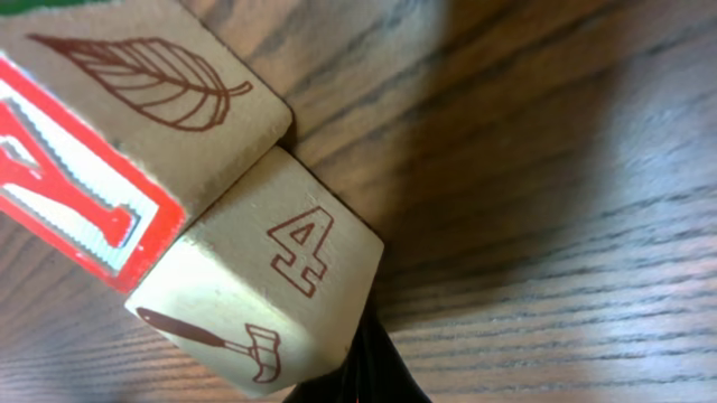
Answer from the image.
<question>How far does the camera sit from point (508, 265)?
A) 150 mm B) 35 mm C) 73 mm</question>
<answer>C) 73 mm</answer>
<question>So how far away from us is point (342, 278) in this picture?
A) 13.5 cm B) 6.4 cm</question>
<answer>B) 6.4 cm</answer>
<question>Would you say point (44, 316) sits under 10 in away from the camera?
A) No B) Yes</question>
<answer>B) Yes</answer>
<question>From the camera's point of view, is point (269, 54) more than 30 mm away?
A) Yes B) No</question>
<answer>A) Yes</answer>
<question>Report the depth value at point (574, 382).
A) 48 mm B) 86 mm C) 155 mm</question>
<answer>B) 86 mm</answer>
